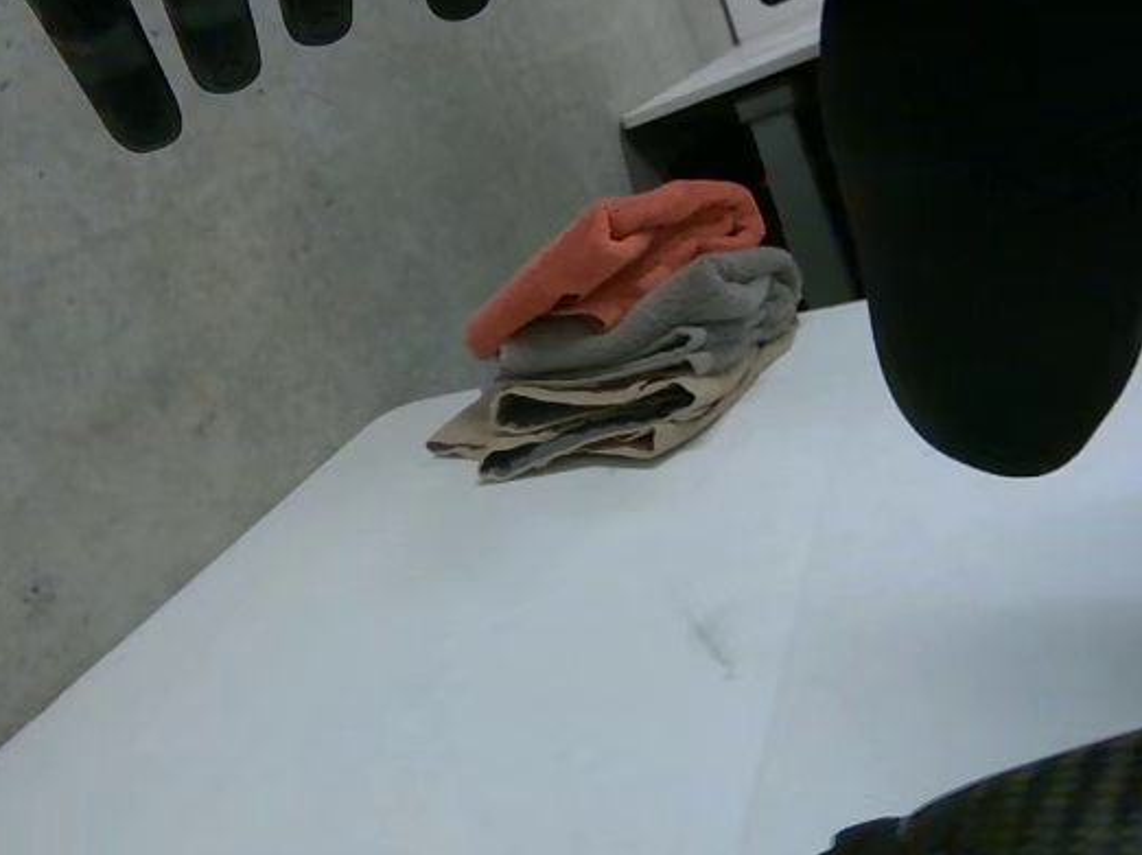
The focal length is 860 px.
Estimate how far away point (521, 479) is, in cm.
65.0
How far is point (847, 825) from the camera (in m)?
0.287
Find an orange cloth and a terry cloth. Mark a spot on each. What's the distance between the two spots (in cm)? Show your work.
Orange cloth: pixel (626, 243), depth ≈ 59.9 cm
Terry cloth: pixel (738, 298), depth ≈ 58.7 cm
Offset in the image plane ≈ 8.4 cm
Depth offset = 59.9 - 58.7 = 1.2 cm
Distance = √(offset in the image plane² + depth offset²) = √(8.4² + 1.2²) = 8.5 cm
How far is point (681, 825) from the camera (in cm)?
31.3
